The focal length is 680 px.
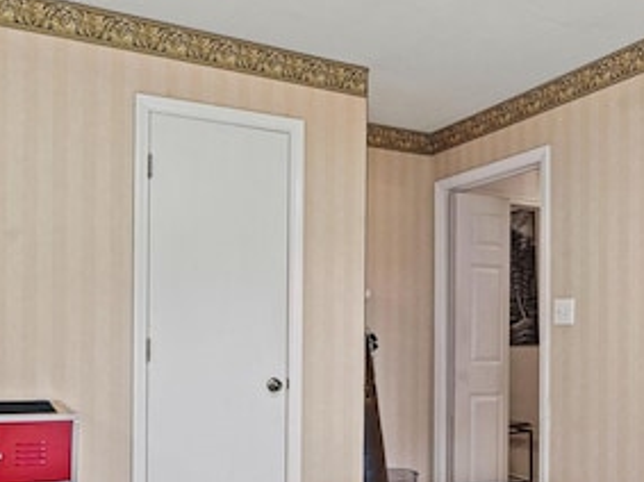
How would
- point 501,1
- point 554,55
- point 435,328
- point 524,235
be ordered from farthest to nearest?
point 524,235, point 435,328, point 554,55, point 501,1

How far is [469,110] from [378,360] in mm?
1553

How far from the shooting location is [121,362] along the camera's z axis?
2793 millimetres

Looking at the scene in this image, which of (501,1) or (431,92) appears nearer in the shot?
(501,1)

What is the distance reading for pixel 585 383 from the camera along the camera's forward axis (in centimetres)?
317

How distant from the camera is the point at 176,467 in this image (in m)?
2.82

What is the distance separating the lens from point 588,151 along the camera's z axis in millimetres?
3323

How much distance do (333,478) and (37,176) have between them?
73.1 inches

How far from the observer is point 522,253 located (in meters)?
5.26

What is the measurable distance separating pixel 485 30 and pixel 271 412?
74.9 inches

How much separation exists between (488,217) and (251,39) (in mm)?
1955

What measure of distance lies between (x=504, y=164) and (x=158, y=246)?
197 centimetres

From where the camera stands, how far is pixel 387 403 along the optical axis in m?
4.10

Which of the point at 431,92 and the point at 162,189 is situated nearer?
the point at 162,189

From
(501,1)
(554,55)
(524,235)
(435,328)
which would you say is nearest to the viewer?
(501,1)

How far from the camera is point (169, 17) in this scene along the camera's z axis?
9.90 ft

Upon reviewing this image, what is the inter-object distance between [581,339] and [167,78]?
2.25 metres

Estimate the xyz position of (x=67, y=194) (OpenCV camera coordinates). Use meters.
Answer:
(-1.01, -0.17, 2.81)

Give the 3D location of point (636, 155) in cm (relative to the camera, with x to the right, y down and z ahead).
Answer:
(140, -37, 308)

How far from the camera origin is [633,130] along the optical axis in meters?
3.10

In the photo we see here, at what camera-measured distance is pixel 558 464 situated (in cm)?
323

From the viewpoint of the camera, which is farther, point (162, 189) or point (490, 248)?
point (490, 248)

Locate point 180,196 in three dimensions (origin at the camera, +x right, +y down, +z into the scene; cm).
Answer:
(-60, -18, 301)
